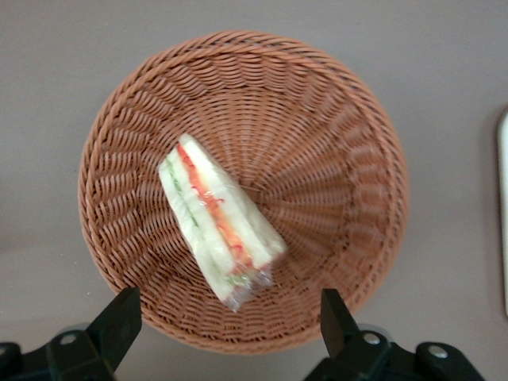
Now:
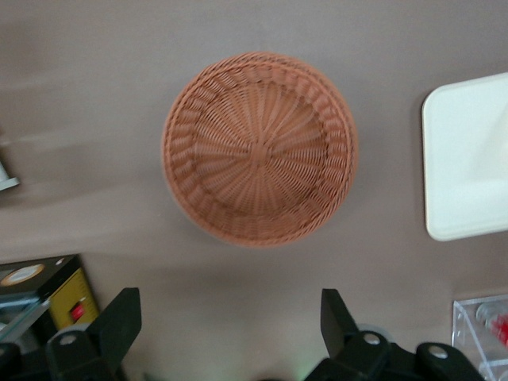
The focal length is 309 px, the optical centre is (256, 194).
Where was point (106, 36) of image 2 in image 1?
[2, 15]
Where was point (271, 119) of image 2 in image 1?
[263, 146]
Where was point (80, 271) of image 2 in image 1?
out of view
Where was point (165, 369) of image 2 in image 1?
out of view
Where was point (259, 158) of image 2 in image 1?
hidden
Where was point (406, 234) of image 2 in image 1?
[475, 325]
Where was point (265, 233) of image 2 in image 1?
[253, 330]
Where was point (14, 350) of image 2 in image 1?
on the gripper
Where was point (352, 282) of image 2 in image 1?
out of view
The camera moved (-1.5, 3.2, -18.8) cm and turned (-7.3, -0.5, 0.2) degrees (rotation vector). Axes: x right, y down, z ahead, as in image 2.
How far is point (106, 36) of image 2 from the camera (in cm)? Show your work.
Same point in image 1: (2, 15)
Lens distortion: small
With the camera's turn undone = (2, 15) rotated by (7.3, 0.5, -0.2) degrees = (-16, -39)
Parallax in x = -16 - 106 = -122 px
Pixels from centre = -16 - 256 = -272 px
Depth = (focal length · move right - pixels from centre · move ahead) / parallax = (309 · (-1.5) - (-272) · (-18.8)) / (-122) = (-463.5 - 5113.6) / (-122) = -5577.1 / (-122) = 45.7 cm
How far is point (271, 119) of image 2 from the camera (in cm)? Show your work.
Same point in image 1: (263, 146)
Lens distortion: small
With the camera's turn undone = (263, 146) rotated by (7.3, 0.5, -0.2) degrees = (266, 105)
Parallax in y = 105 - 119 = -14 px
Pixels from centre = 105 - 194 = -89 px
Depth = (focal length · move down - pixels from centre · move ahead) / parallax = (309 · 3.2 - (-89) · (-18.8)) / (-14) = (988.8 - 1673.2) / (-14) = -684.4 / (-14) = 48.9 cm
